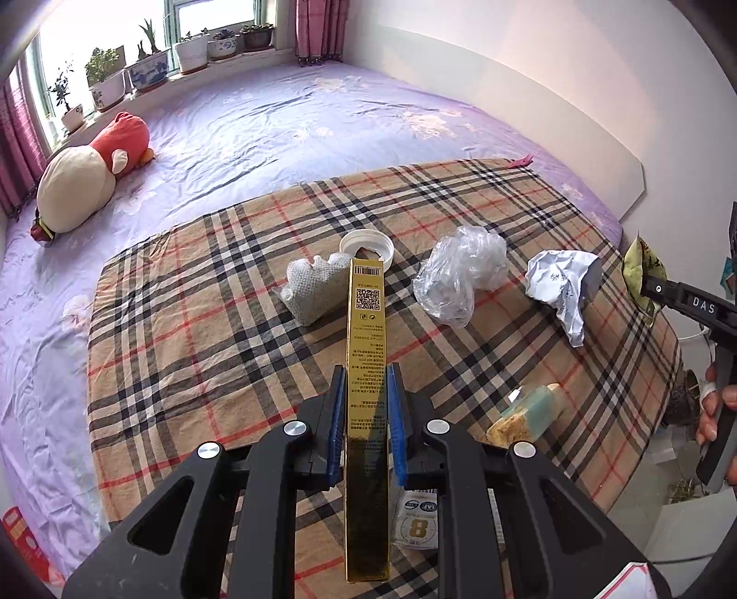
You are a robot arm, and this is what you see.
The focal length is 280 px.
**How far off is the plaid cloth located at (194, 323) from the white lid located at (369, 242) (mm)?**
141

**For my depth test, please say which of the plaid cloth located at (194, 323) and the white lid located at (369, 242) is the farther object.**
white lid

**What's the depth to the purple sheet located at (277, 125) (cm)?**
80.8

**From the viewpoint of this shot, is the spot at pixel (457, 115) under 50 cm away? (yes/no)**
no

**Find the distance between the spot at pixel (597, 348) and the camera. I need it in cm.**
17.8

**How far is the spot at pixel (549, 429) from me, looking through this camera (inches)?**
5.6

